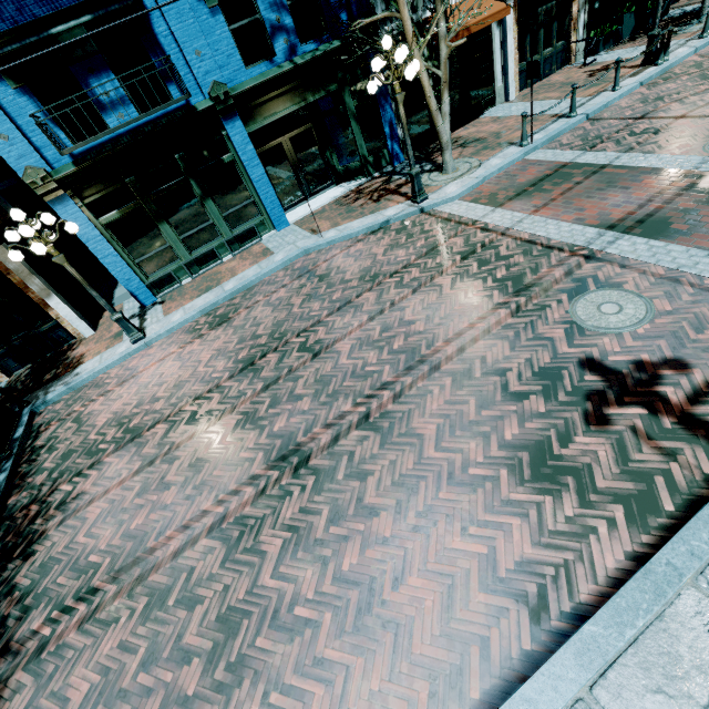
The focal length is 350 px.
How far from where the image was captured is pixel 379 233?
32.2 feet

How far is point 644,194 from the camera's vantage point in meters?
7.09

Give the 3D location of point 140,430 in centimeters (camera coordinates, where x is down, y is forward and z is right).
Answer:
(151, 704, -426)

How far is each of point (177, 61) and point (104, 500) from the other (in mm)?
10601

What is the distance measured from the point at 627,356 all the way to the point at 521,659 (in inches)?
149

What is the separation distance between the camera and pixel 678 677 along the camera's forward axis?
8.47 feet

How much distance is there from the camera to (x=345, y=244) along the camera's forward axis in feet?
33.0

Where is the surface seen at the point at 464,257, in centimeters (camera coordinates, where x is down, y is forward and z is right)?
(-208, 761, 236)

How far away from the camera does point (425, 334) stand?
20.7 feet

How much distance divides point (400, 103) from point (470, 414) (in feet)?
25.6

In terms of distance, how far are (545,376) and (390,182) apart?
9.61 meters

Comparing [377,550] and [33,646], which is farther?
[33,646]

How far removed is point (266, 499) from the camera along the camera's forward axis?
16.3 feet

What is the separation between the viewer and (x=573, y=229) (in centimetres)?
702

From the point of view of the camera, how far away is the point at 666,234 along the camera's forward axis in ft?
19.9

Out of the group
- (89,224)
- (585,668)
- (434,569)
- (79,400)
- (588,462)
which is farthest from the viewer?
(89,224)

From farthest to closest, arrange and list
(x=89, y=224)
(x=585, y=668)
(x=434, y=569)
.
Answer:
(x=89, y=224), (x=434, y=569), (x=585, y=668)

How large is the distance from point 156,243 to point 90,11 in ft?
17.1

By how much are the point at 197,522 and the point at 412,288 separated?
5.64 metres

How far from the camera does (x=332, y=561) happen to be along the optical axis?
4.08 metres

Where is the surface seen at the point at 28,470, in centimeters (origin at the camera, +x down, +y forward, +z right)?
(239, 733, -674)

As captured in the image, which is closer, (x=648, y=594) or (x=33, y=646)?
(x=648, y=594)

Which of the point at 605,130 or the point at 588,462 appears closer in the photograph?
the point at 588,462
